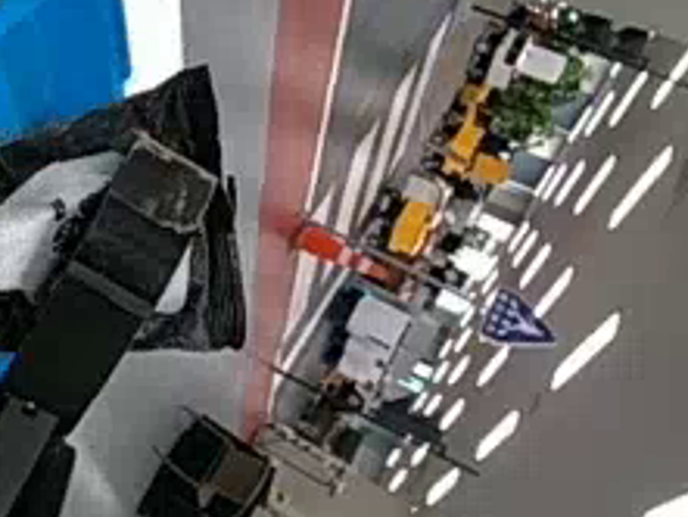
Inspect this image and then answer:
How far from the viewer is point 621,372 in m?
5.23

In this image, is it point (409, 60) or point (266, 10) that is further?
point (409, 60)

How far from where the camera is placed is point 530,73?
9768 millimetres

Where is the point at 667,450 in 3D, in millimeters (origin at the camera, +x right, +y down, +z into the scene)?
(1776, 1076, 4144)

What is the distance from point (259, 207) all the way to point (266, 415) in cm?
366.1

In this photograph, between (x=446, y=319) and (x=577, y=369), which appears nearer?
(x=577, y=369)

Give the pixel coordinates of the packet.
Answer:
[225, 266]

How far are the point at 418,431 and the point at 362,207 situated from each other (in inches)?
105.38

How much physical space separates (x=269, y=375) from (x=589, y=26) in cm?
588.7

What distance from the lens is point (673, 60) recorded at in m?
7.91

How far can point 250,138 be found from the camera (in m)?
3.39

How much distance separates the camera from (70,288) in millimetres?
176

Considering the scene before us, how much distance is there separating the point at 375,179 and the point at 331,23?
3.35 m

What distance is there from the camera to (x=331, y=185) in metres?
5.46

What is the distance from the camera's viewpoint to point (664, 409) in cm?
440.6

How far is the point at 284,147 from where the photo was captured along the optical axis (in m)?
3.93

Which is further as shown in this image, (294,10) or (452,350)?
(452,350)

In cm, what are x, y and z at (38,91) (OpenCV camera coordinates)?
(-24.5, -13.5, 50.7)
